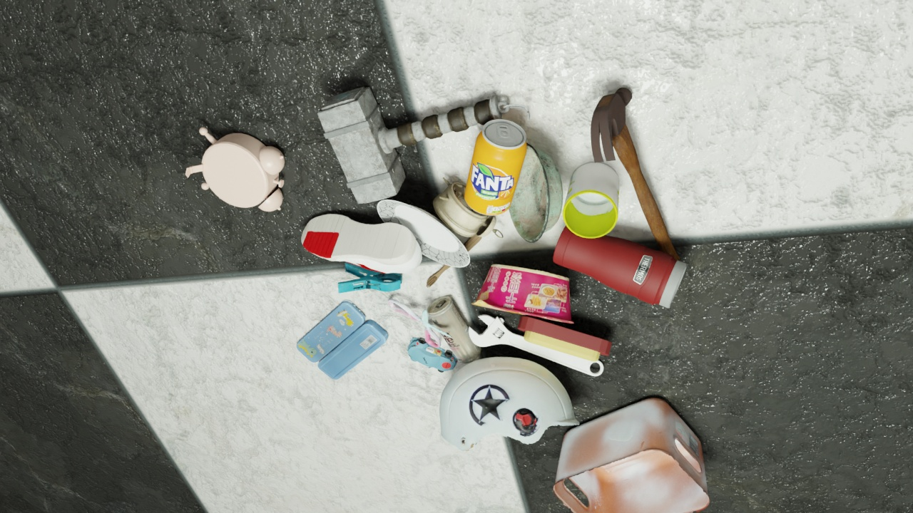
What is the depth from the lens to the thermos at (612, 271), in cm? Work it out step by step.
Edge pixels: (558, 239), (678, 286)
Actual size parallel to the image plane: about 21.3 cm
Apparent size = sqrt((678 - 558)^2 + (286 - 239)^2) = 129 px
Focal length: about 650 px
Distance = focal length * actual size / apparent size = 650 * 21.3 / 129 = 107.3 cm
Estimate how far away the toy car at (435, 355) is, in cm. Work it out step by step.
Edge pixels: (408, 344), (455, 366)
Actual size parallel to the image plane: about 10.7 cm
Apparent size = sqrt((455 - 408)^2 + (366 - 344)^2) = 52 px
Distance = focal length * actual size / apparent size = 650 * 10.7 / 52 = 133.7 cm
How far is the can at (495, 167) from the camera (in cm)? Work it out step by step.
Edge pixels: (507, 120), (484, 215)
Actual size parallel to the image plane: about 15.4 cm
Apparent size = sqrt((507 - 484)^2 + (215 - 120)^2) = 98 px
Distance = focal length * actual size / apparent size = 650 * 15.4 / 98 = 102.1 cm
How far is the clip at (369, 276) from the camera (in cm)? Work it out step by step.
Edge pixels: (338, 283), (401, 282)
Actual size parallel to the image plane: about 12.3 cm
Apparent size = sqrt((401 - 338)^2 + (283 - 282)^2) = 63 px
Distance = focal length * actual size / apparent size = 650 * 12.3 / 63 = 126.9 cm
